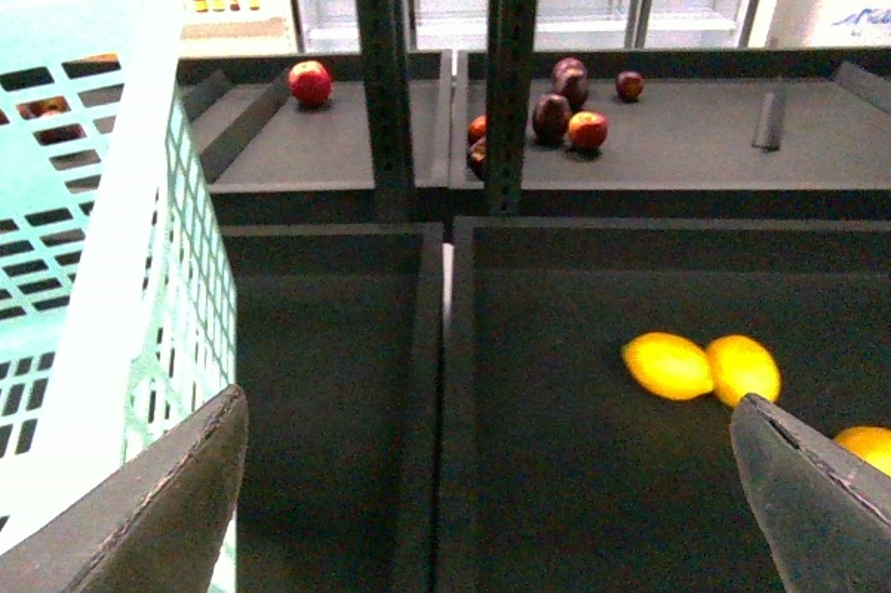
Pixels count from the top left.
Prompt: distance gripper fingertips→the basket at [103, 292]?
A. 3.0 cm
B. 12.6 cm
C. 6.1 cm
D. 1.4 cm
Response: B

